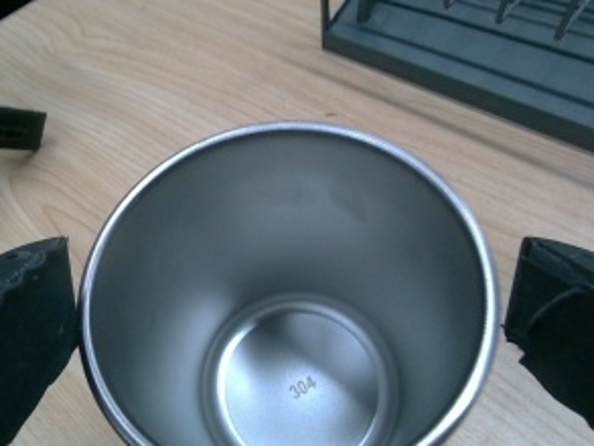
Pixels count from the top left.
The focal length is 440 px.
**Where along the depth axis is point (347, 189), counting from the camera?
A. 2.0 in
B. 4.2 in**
B.

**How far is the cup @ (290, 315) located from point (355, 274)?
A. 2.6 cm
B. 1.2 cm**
A.

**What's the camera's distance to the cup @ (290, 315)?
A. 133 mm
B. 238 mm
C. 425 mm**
A.

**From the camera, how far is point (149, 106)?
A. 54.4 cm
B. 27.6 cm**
B.

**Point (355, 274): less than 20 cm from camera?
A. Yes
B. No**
A.

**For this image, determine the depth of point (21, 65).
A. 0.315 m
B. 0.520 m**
A.

